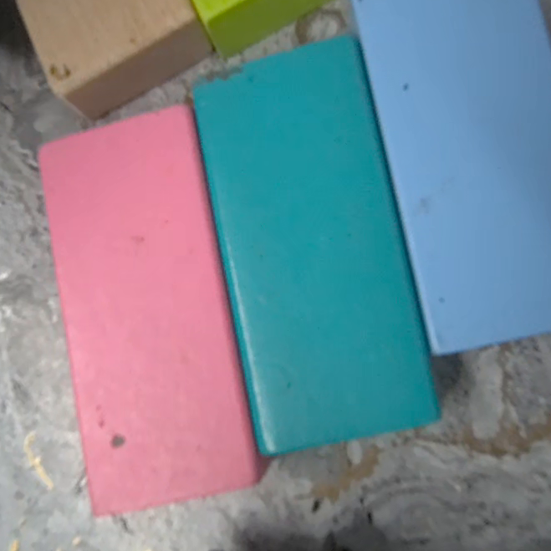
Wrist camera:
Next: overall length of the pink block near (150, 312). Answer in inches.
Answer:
approx. 2.3 in
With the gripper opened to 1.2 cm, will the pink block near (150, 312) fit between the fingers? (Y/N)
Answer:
N
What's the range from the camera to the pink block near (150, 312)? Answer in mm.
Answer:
approx. 92 mm
